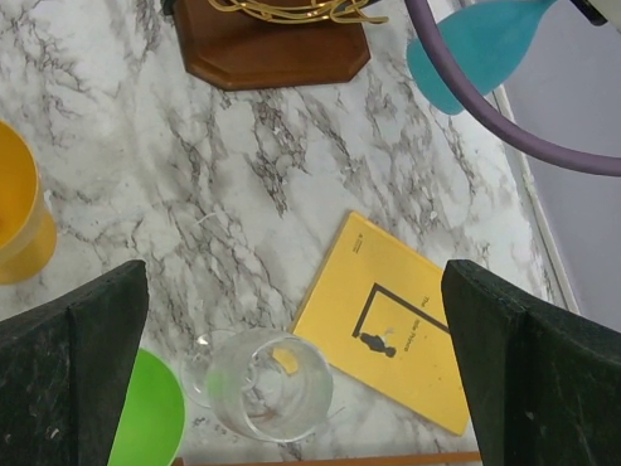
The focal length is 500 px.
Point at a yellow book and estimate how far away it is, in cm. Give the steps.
Position in the image: (373, 312)
Edge pixels: (371, 385), (437, 267)
Span in the image = sqrt((437 - 371)^2 + (385 - 267)^2) = 135 px
Physical span ≈ 14.5 cm
Distance from the camera = focal length * physical span / span in the image = 500 * 14.5 / 135 = 53.7 cm
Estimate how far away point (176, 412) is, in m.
0.28
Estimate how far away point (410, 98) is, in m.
0.60
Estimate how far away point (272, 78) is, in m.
0.52
